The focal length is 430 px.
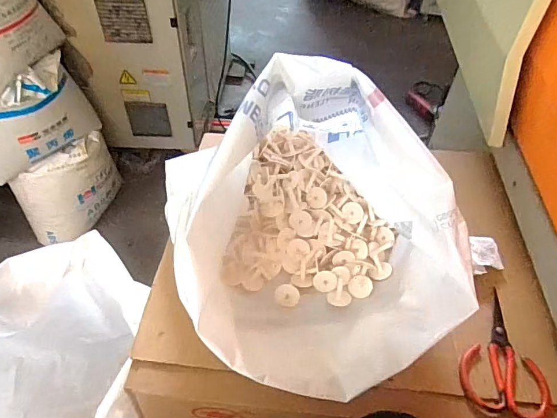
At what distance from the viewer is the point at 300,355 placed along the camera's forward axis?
21.96 inches

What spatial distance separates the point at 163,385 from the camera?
53.4 centimetres

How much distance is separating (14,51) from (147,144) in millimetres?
608

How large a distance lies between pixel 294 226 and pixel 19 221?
129.0 cm

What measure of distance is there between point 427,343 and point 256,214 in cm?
29.3

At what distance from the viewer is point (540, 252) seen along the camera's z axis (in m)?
0.66

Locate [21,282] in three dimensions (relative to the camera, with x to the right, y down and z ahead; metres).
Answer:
(-0.440, 0.125, 0.721)

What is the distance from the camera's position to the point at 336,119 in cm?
57.8

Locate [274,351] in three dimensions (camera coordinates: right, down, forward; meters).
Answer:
(-0.005, 0.192, 0.570)

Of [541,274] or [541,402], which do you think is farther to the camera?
[541,274]

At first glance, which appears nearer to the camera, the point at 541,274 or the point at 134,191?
the point at 541,274

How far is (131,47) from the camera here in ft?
3.89

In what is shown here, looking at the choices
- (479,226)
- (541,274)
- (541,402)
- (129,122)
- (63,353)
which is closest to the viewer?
(541,402)

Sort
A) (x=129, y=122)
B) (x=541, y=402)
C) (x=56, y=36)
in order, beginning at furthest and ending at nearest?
1. (x=129, y=122)
2. (x=56, y=36)
3. (x=541, y=402)

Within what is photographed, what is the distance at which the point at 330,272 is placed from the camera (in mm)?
625

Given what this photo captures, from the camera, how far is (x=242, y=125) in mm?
444

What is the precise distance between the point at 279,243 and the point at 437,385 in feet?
0.94

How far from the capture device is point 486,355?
0.59 m

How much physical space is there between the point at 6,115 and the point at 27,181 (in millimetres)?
266

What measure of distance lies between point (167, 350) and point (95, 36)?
935mm

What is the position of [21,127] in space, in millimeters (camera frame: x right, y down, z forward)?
(-659, -208, 1082)

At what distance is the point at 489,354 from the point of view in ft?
1.93

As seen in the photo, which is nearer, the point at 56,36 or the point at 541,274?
the point at 541,274
